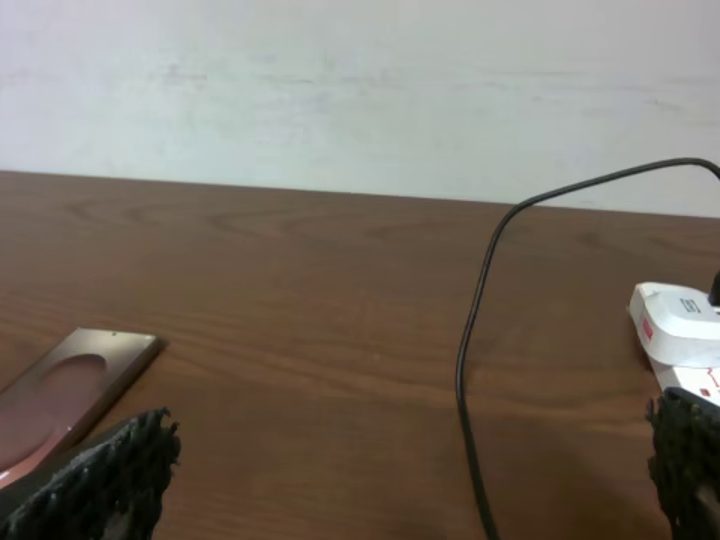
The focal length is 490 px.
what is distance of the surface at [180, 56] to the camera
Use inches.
The surface at [180, 56] sits about 23.9 in away.
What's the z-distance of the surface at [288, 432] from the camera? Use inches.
The camera is 12.3 in from the surface at [288, 432].
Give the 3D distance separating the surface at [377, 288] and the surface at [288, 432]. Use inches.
It comes to 6.7 in.
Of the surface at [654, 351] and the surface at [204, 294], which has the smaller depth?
That would be the surface at [654, 351].
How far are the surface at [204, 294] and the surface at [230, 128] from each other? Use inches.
That's roughly 10.9 in.
